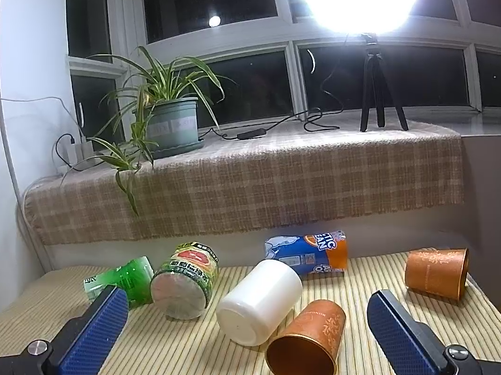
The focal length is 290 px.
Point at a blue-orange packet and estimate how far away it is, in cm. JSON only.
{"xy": [322, 253], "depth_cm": 40.9}
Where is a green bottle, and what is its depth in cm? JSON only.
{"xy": [134, 276], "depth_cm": 41.1}
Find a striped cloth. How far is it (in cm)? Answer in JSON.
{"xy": [288, 176], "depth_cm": 45.6}
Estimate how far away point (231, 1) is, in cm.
102.8
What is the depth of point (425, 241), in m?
0.464
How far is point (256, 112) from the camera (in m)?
1.198
